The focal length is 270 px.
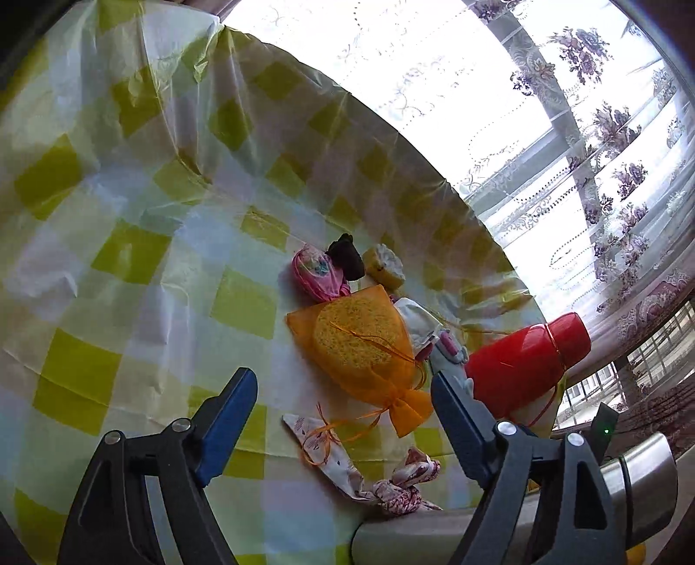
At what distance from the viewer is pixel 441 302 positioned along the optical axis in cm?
50.9

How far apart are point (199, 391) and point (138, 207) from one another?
16.8 centimetres

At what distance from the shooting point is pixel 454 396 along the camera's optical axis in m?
0.086

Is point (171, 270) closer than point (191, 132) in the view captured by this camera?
Yes

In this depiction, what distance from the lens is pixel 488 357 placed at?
394 millimetres

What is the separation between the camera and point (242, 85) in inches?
10.22

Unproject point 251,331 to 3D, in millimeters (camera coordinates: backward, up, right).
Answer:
(-205, -26, -74)

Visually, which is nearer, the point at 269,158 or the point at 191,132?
the point at 191,132

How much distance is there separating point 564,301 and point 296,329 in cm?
111.4

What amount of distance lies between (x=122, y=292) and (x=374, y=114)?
1.397 feet

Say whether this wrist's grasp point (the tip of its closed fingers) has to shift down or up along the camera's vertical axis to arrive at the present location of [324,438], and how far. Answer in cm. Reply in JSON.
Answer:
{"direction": "down", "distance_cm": 7.3}

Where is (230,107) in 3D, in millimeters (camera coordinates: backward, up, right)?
(-256, 249, -146)

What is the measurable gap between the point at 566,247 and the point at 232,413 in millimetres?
945

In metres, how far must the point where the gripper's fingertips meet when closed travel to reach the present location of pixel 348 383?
0.086

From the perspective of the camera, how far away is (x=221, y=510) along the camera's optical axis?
11.1cm

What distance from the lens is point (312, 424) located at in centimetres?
19.3

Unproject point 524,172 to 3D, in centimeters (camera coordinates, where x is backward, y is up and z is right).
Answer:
(-51.6, 32.9, 47.2)

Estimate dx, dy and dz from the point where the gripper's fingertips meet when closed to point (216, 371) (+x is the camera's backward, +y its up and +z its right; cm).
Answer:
(-3.6, -1.5, -8.8)

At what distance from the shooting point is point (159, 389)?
0.403ft

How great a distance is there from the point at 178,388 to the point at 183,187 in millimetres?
203

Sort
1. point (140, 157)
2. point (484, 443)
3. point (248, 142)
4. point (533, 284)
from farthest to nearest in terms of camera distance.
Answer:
1. point (533, 284)
2. point (248, 142)
3. point (140, 157)
4. point (484, 443)

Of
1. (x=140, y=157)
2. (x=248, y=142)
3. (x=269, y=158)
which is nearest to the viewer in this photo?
(x=140, y=157)

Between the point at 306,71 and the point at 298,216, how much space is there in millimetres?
239

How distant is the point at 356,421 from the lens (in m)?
0.222

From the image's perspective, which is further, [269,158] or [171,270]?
[269,158]

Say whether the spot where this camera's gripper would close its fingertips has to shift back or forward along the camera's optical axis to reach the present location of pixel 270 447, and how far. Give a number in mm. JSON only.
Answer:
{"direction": "forward", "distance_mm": 30}

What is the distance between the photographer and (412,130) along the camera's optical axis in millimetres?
454
